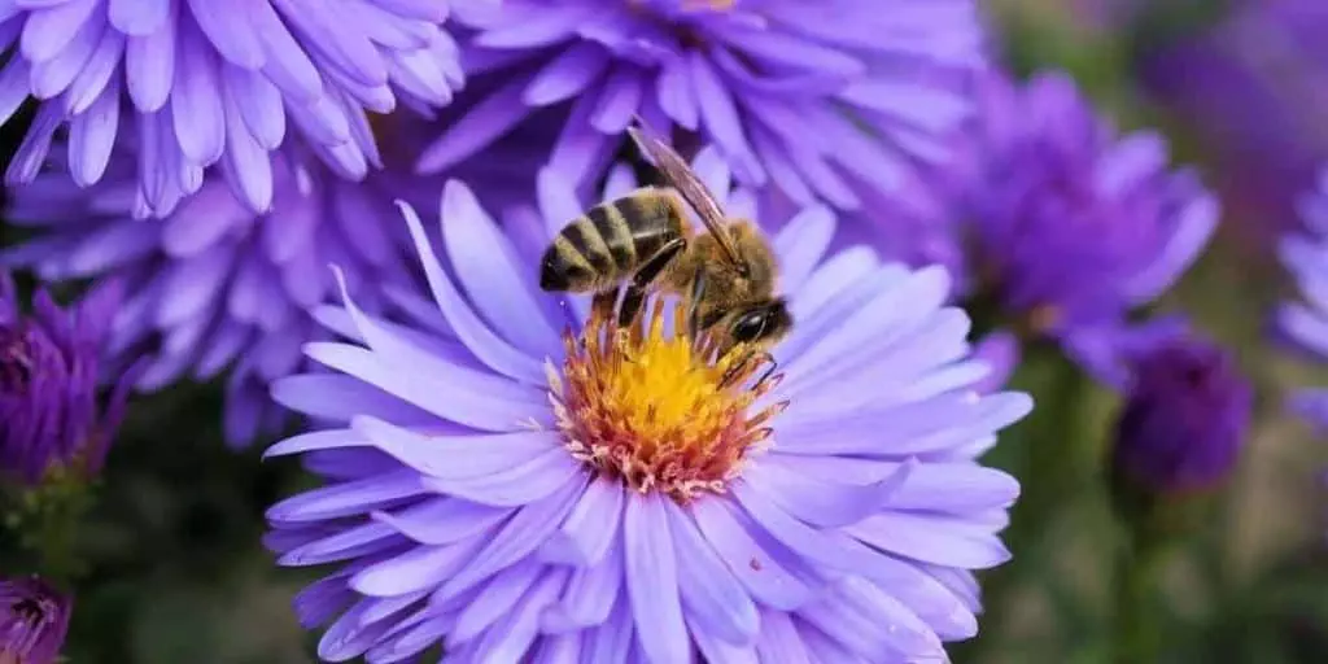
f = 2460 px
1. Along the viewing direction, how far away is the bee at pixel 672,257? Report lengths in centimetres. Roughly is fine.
12 centimetres, roughly.
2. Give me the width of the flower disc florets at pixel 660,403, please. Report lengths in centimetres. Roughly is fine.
It measures about 1 centimetre.
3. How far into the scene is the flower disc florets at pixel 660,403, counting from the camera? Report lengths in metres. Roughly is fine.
Roughly 0.13 metres from the viewpoint.
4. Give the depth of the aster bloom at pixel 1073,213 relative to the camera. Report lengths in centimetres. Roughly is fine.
About 16 centimetres from the camera.
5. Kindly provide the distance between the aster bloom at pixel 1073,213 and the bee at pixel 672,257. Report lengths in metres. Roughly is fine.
Close to 0.05 metres.
